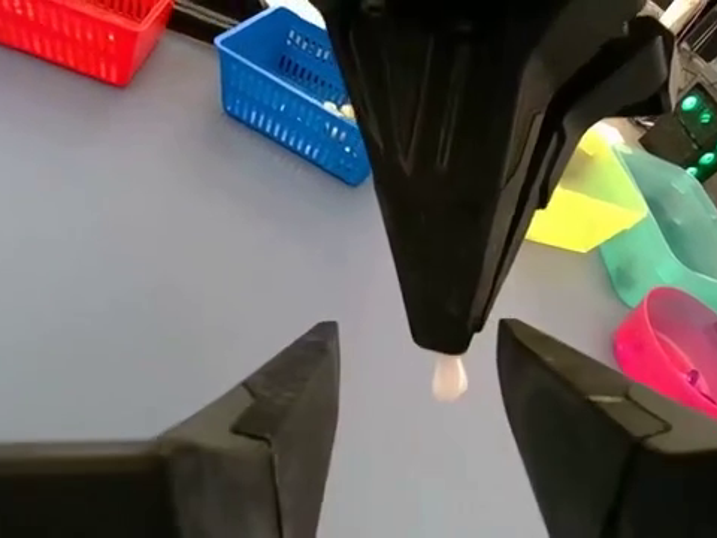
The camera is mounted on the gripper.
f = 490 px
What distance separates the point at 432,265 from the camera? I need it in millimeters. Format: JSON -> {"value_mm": 106}
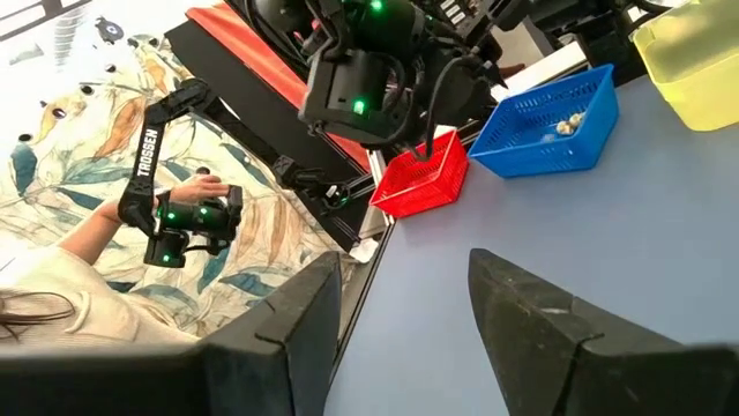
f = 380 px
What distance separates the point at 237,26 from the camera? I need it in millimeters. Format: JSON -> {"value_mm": 2280}
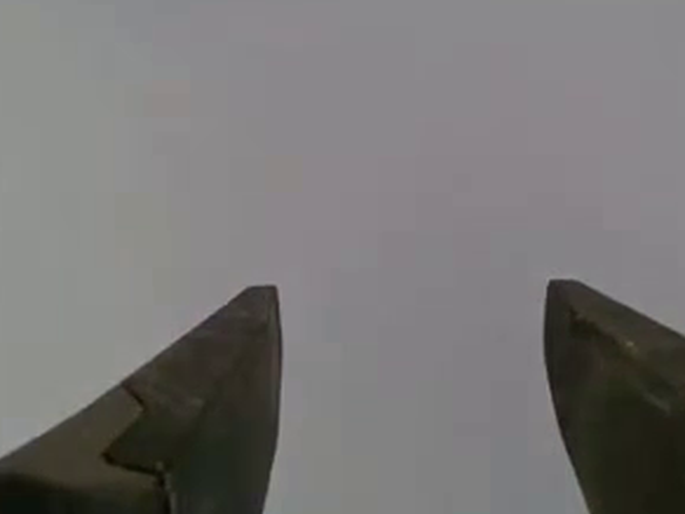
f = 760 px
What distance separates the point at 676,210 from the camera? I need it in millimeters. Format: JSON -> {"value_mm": 201}
